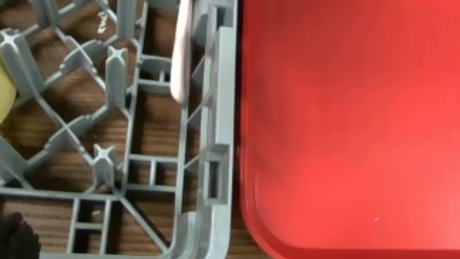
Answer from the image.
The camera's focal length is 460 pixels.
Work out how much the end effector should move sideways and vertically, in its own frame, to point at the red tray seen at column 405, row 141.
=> 119 mm right and 142 mm down
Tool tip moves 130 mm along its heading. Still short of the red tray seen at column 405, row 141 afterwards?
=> Yes
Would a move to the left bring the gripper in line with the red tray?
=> No
